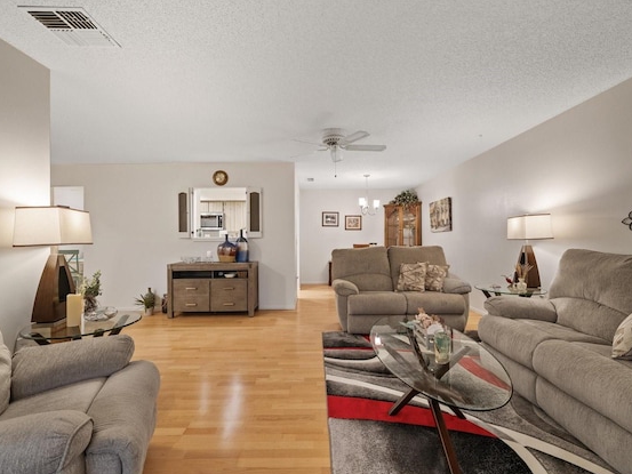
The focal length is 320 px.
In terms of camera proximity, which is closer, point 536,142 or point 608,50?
point 608,50

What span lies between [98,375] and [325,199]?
6859 millimetres

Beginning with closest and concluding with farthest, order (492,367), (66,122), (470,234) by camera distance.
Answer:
(492,367)
(66,122)
(470,234)

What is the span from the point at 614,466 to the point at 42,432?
2346mm

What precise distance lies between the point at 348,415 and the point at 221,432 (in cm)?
79

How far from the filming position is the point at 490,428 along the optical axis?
1.89 meters

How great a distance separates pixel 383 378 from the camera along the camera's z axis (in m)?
2.55

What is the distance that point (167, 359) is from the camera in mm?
3129

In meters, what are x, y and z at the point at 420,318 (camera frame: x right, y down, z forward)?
(0.67, 0.52, 2.06)

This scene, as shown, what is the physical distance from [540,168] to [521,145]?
1.48 feet

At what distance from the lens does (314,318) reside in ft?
15.1

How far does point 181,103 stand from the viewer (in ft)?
9.84

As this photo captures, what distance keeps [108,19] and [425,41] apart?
1920 mm

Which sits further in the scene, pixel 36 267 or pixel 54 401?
pixel 36 267

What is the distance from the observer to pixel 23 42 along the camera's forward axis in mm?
2098

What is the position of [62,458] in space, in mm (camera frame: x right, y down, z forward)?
(-738, 646, 936)

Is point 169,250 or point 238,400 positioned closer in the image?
point 238,400

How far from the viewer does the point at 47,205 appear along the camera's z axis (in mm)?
2433

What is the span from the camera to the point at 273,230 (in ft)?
17.3

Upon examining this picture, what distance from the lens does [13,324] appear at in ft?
6.91

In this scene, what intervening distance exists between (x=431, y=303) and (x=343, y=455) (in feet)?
7.55

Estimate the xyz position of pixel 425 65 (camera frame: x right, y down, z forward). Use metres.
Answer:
(0.81, -1.26, 2.37)

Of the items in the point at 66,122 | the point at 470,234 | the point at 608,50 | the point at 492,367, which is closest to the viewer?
the point at 492,367
